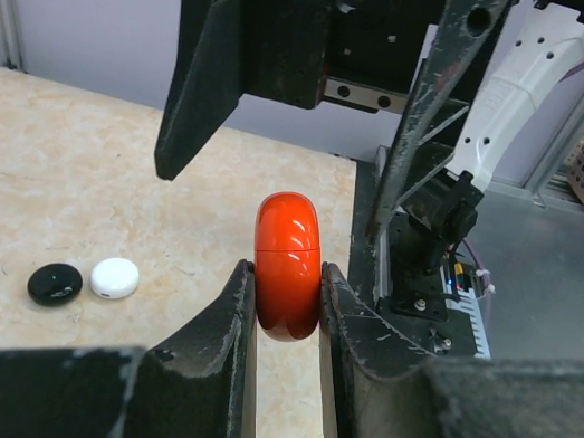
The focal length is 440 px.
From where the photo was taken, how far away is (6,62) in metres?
0.82

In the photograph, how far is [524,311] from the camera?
0.56m

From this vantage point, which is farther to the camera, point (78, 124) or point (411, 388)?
point (78, 124)

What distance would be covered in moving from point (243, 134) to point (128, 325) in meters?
0.43

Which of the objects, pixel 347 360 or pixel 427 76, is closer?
pixel 347 360

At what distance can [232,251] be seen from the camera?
1.759ft

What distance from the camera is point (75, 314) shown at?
0.42 meters

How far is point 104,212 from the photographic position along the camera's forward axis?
542 mm

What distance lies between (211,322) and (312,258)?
0.04 m

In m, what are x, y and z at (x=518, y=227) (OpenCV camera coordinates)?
(0.373, 0.014, 0.717)

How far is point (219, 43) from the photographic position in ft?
0.56

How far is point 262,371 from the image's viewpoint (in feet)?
1.38

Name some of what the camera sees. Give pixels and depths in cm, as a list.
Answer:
- red charging case [287,267]: 12.3 cm
- white round case [114,277]: 44.6 cm
- black round case [55,284]: 42.2 cm

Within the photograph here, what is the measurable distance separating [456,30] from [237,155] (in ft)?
1.92

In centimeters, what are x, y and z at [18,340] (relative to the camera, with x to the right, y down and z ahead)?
(-24.8, 11.0, 39.0)

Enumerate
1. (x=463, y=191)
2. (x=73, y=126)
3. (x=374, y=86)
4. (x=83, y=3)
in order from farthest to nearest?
(x=83, y=3)
(x=73, y=126)
(x=463, y=191)
(x=374, y=86)

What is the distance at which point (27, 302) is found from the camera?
42.2 centimetres

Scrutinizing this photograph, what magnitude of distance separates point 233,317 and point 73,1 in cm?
85.8
